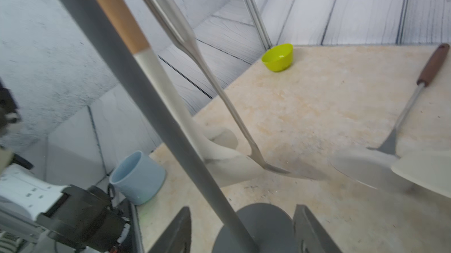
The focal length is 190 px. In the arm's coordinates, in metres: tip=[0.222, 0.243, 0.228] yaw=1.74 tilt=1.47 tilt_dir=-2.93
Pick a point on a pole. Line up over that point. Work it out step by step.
Pole: pixel (151, 96)
Where the gripper would land: below the picture
Gap right in the picture ≈ -0.063 m
Gap up in the picture ≈ 0.078 m
Picture right, in the arm's axes = (cos(yaw), sin(yaw)) = (cos(1.74), sin(1.74)) = (-0.168, 0.986)
Picture up, in the arm's axes = (-sin(yaw), cos(yaw)) = (-0.986, -0.168)
Move = gap right * picture right + gap up * picture up = -0.063 * (-0.168, 0.986) + 0.078 * (-0.986, -0.168) = (-0.066, -0.075) m
Target = tip + move = (0.222, 0.243) + (-0.066, -0.075) = (0.156, 0.168) m
Distance to move = sqrt((-0.066)^2 + (-0.075)^2) = 0.100 m
Lined up before moving (within 0.02 m)? 0.100 >= 0.02, so no
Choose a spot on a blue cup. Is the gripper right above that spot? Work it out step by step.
Blue cup: pixel (137, 178)
Where the gripper would land: below the picture
Gap right in the picture ≈ -0.351 m
Gap up in the picture ≈ 0.226 m
Picture right, in the arm's axes = (cos(yaw), sin(yaw)) = (cos(1.74), sin(1.74)) = (-0.168, 0.986)
Picture up, in the arm's axes = (-sin(yaw), cos(yaw)) = (-0.986, -0.168)
Move = gap right * picture right + gap up * picture up = -0.351 * (-0.168, 0.986) + 0.226 * (-0.986, -0.168) = (-0.164, -0.384) m
Target = tip + move = (0.222, 0.243) + (-0.164, -0.384) = (0.058, -0.141) m
Distance to move = sqrt((-0.164)^2 + (-0.384)^2) = 0.418 m
Lined up (within 0.02 m)? 0.418 >= 0.02, so no
